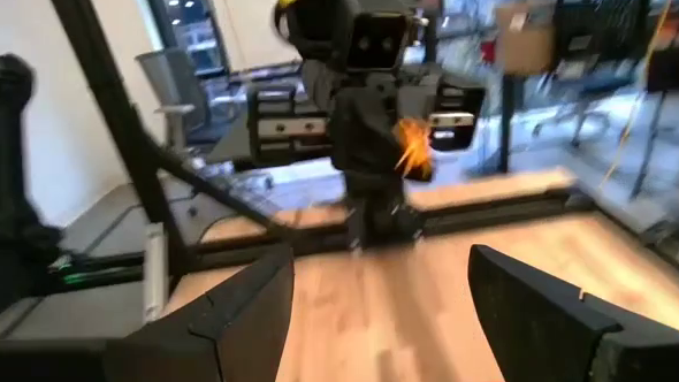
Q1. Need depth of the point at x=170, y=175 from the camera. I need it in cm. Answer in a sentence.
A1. Along the camera's viewing axis, the point at x=170, y=175 is 59.0 centimetres out.

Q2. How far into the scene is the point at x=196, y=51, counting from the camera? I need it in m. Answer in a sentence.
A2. The distance between the lens and the point at x=196, y=51 is 3.287 metres.

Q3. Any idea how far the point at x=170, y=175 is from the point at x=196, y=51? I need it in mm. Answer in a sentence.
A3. The 3D distance between the point at x=170, y=175 and the point at x=196, y=51 comes to 3108 millimetres.

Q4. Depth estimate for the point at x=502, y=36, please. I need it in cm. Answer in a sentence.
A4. The depth of the point at x=502, y=36 is 207.7 centimetres.

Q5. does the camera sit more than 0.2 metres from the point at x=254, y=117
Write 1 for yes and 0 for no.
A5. 1

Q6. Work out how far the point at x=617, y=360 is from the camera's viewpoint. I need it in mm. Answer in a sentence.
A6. The camera is separated from the point at x=617, y=360 by 53 millimetres.

